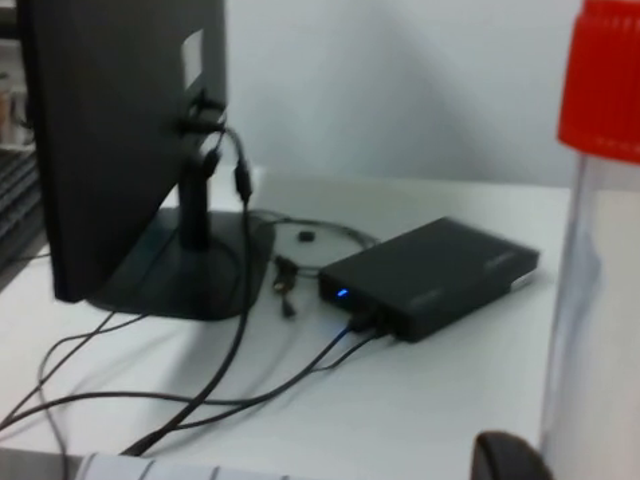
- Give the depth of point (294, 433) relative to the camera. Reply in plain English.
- Point (294, 433) sits 51.7 cm from the camera.
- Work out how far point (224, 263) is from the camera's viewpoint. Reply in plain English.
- From where the picture was taken, point (224, 263) is about 72.1 cm away.
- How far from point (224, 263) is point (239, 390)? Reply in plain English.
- Measured point to point, point (239, 390) and point (224, 263) are 18.8 cm apart.
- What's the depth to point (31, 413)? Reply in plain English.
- The distance between the lens and point (31, 413) is 52.0 cm.
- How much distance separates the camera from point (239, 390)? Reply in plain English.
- Point (239, 390) appears at a camera distance of 55.5 cm.
